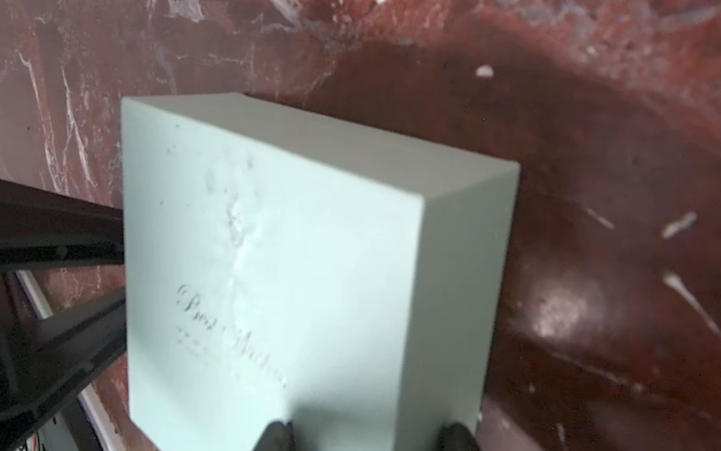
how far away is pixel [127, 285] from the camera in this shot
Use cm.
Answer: 13.6cm
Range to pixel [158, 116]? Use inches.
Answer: 4.4in
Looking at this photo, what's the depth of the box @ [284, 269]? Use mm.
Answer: 92mm
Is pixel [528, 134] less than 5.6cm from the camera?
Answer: no
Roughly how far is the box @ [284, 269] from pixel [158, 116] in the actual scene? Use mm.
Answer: 49mm
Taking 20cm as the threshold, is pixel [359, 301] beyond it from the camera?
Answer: no
